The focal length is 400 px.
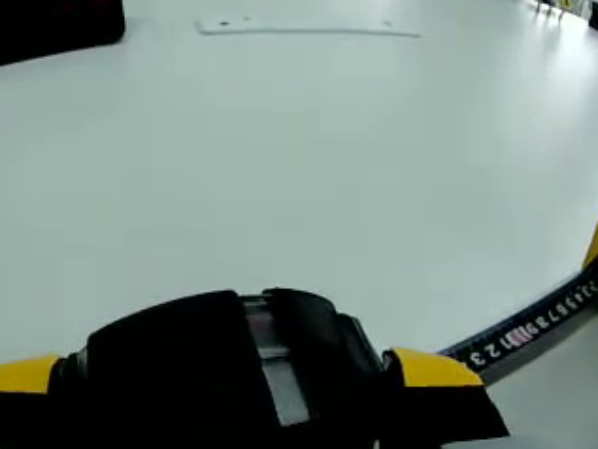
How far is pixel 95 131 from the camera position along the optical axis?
0.828 ft

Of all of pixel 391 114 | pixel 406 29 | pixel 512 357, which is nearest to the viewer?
pixel 512 357

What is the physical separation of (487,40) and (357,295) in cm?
58.7

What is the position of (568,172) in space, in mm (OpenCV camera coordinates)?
(259, -39, 315)

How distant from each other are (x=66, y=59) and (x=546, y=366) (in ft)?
1.52

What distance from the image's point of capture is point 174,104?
28.9 centimetres

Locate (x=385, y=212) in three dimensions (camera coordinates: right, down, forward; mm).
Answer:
(53, -7, 242)

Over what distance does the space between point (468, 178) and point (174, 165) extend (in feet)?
0.69

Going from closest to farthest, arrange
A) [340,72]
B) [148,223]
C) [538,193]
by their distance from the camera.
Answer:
[148,223] → [538,193] → [340,72]

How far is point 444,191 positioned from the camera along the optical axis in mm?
265

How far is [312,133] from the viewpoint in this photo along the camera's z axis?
289 millimetres

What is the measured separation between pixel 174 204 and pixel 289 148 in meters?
0.09

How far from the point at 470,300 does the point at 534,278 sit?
0.06 m

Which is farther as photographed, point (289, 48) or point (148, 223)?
point (289, 48)

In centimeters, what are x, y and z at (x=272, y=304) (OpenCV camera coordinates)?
(-0.5, 1.6, 8.0)

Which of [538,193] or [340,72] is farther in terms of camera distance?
[340,72]

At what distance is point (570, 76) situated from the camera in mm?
550

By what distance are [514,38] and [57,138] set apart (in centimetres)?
76.9

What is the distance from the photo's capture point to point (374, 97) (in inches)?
13.54

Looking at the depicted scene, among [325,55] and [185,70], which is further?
[325,55]

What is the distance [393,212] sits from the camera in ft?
0.80

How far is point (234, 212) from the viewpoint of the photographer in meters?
0.22

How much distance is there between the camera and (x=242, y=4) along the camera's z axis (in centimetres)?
49.9
